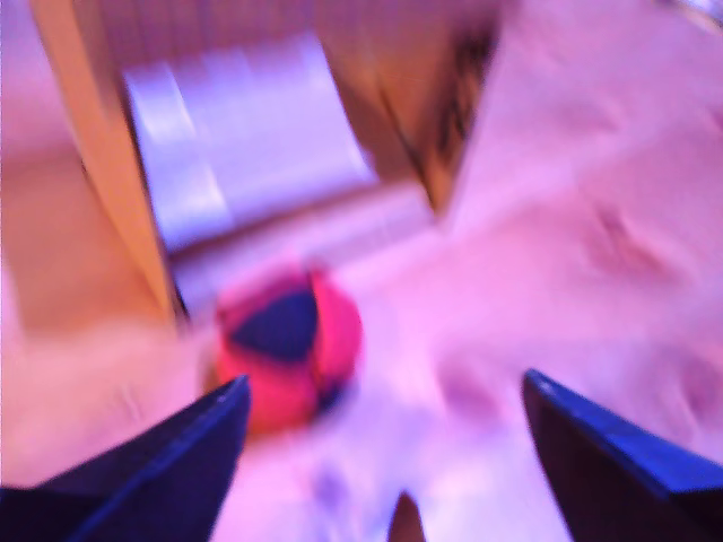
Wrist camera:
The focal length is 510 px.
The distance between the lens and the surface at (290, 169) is 24.8 centimeters.
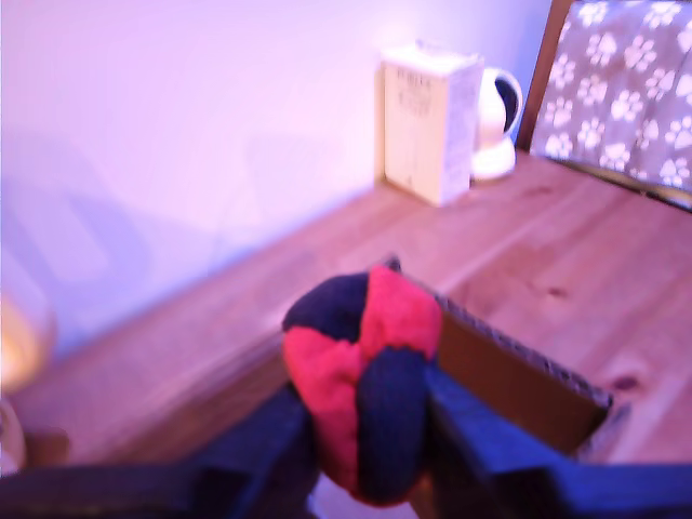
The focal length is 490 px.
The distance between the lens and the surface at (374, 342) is 9.9 centimeters.
